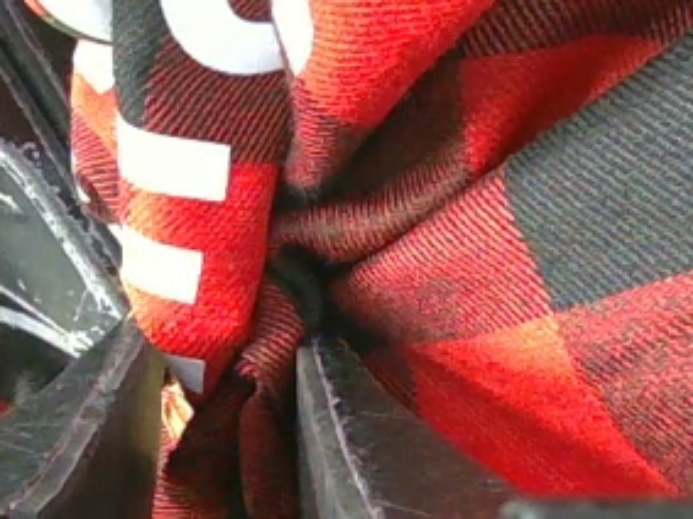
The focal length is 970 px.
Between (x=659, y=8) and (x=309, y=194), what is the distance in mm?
49

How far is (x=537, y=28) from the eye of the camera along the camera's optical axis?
0.114 metres

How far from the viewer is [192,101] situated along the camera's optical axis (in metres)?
0.116

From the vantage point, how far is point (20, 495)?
0.077 m

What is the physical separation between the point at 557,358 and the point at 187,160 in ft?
0.168

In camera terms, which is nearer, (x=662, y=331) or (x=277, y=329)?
(x=662, y=331)

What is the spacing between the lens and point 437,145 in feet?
0.404

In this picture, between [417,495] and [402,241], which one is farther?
[402,241]

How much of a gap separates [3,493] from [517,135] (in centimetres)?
7.4

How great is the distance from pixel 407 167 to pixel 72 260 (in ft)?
0.215

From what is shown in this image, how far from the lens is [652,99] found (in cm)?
10.9

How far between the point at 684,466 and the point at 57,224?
10.1 centimetres

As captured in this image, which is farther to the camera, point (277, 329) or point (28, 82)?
point (28, 82)

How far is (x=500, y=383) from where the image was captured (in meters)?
0.125

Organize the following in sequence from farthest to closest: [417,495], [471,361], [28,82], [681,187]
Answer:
[28,82], [471,361], [681,187], [417,495]

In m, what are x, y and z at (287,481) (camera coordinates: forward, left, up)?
(0.146, 0.009, -0.033)

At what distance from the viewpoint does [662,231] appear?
0.108 meters

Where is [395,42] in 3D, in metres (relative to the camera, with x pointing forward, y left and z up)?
(0.101, -0.005, 0.023)

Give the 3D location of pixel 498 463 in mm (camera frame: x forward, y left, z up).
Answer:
(126, -19, -26)

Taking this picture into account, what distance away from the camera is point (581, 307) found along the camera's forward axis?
11.5 cm

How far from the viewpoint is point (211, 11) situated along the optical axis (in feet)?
0.366

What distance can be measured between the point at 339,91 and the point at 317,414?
0.117 feet

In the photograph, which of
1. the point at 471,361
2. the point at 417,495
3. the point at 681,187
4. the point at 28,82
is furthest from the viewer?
the point at 28,82
